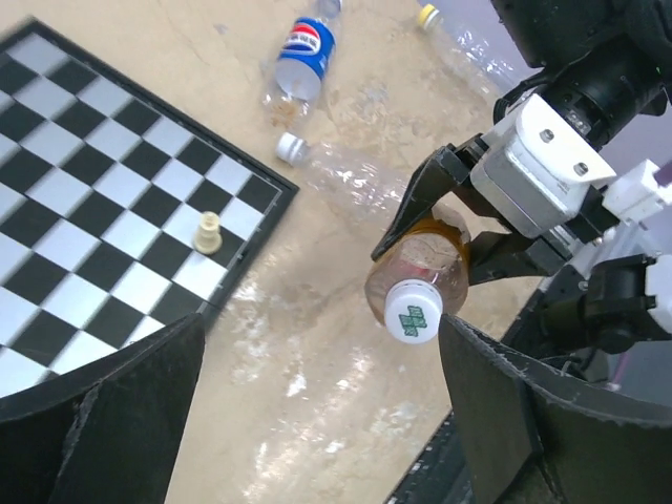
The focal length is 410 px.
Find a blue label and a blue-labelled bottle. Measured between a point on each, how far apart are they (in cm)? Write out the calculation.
Blue label: pixel (309, 42), depth: about 47.9 cm
Blue-labelled bottle: pixel (297, 74), depth: about 47.0 cm
Difference in the image plane: about 4.3 cm
Depth difference = 47.9 - 47.0 = 0.9 cm
Total distance = sqrt(difference in the image plane^2 + depth difference^2) = sqrt(4.3^2 + 0.9^2) = 4.4 cm
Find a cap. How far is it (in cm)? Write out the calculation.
Pixel: (414, 305)
Opposite edges: (405, 341), (420, 281)
Size in pixels = sqrt((420 - 405)^2 + (341 - 281)^2) = 62 px
Physical size: about 3.3 cm
Distance from the camera = focal length * physical size / size in pixels = 410 * 3.3 / 62 = 21.8 cm
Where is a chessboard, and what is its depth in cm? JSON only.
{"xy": [110, 175], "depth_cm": 38.1}
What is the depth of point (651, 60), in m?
0.218
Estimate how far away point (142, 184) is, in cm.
38.9
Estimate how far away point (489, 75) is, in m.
0.654
